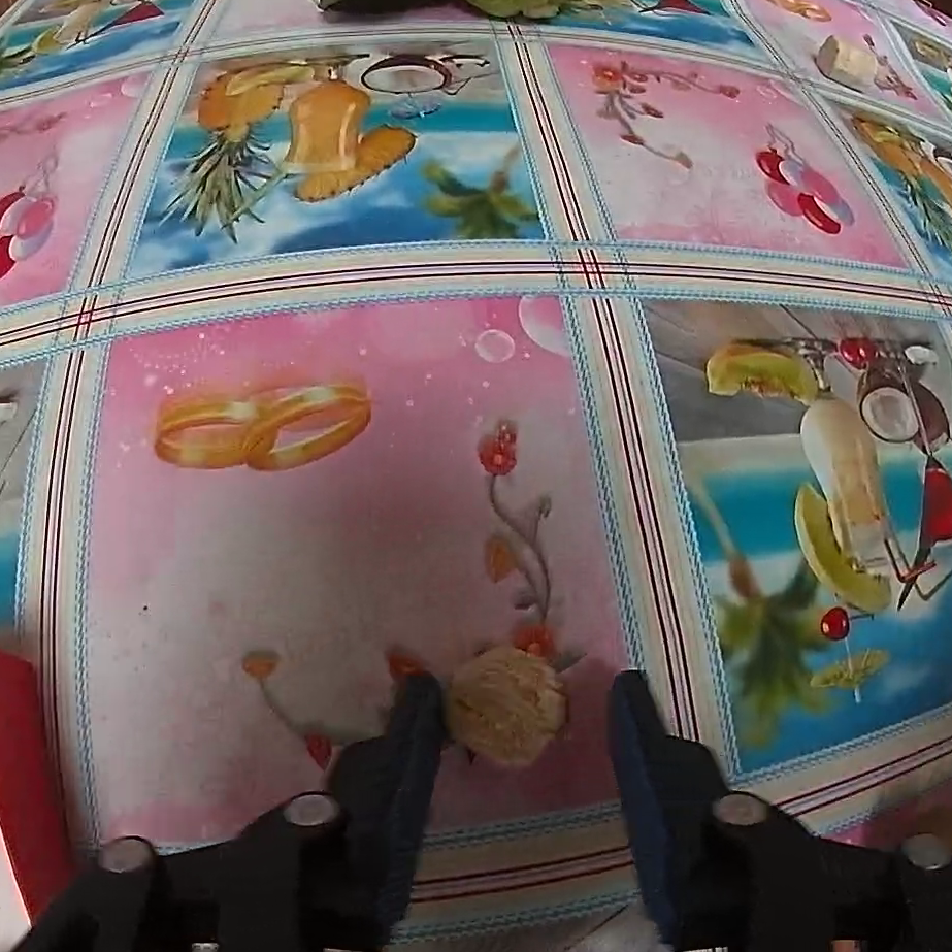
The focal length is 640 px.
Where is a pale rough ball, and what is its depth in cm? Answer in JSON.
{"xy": [505, 697], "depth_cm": 11.8}
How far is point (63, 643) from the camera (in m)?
0.12
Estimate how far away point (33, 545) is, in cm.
12.0
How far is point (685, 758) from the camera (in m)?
0.09
